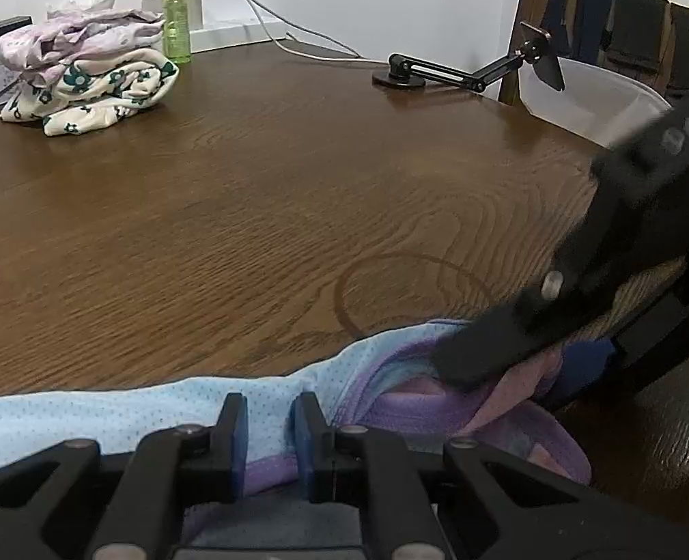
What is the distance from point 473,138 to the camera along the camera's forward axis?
1.351 ft

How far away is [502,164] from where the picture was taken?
375 millimetres

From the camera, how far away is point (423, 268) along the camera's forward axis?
254 millimetres

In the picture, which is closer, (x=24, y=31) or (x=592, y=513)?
(x=592, y=513)

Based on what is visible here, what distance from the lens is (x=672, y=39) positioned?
63.9 centimetres

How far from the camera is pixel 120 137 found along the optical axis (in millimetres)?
372

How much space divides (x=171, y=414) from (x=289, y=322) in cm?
6.9

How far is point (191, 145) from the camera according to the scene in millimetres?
360

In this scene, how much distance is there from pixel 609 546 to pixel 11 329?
0.764 feet

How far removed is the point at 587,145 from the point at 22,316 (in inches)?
18.88

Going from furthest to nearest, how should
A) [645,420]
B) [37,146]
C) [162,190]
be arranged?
[37,146] > [162,190] > [645,420]

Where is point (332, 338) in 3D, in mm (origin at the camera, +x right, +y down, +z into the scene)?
(-5, 24, 210)

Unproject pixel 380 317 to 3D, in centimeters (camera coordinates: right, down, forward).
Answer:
(1.6, 1.6, 22.2)

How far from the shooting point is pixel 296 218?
0.929ft

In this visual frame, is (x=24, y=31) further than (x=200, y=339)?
Yes

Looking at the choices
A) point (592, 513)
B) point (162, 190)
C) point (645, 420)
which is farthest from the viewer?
point (162, 190)

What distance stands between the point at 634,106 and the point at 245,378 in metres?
0.677

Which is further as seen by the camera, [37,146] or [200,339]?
[37,146]

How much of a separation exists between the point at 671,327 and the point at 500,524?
0.131m

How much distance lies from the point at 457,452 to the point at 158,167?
0.299 metres

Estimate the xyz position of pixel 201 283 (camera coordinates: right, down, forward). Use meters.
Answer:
(-0.067, 0.001, 0.231)

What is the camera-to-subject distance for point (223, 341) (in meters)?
0.203

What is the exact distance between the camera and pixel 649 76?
67.9cm
